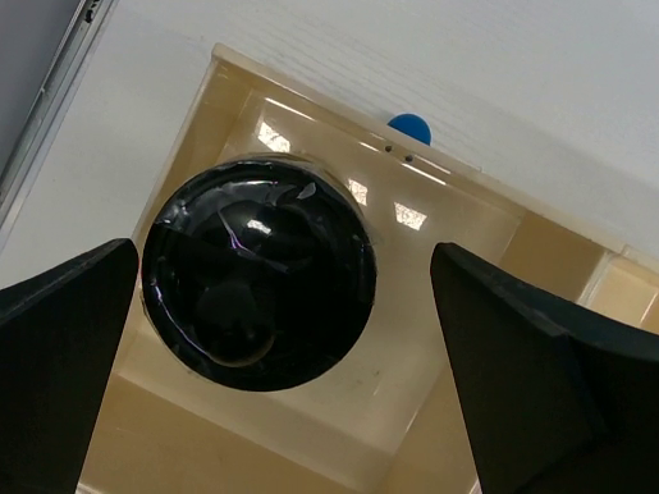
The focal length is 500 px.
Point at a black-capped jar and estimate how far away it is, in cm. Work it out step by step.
Location: (259, 273)
Edge pixels: (214, 167), (301, 384)
Apparent span = √((301 - 214)² + (384 - 167)²) = 234 px
Physical span ≈ 5.6 cm
Depth = focal length × physical span / apparent span = 500 × 5.6 / 234 = 12.0 cm
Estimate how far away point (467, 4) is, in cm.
23.1
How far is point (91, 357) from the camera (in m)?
0.121
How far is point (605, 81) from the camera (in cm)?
23.2
